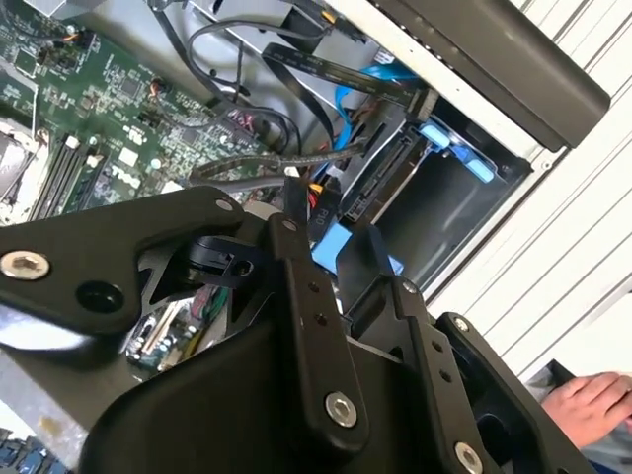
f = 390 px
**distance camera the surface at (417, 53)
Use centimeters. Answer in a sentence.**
Looking through the camera, the surface at (417, 53) is about 17.2 centimeters away.

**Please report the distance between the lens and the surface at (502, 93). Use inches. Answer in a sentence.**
The z-distance from the camera to the surface at (502, 93) is 7.0 inches.

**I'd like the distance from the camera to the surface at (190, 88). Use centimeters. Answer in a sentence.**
Along the camera's viewing axis, the surface at (190, 88) is 32.5 centimeters out.

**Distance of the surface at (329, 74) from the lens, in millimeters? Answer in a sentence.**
The distance from the camera to the surface at (329, 74) is 165 millimeters.

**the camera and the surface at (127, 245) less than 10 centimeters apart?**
yes

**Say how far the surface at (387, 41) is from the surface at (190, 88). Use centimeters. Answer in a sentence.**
In the real scene, the surface at (387, 41) and the surface at (190, 88) are separated by 21.0 centimeters, point to point.

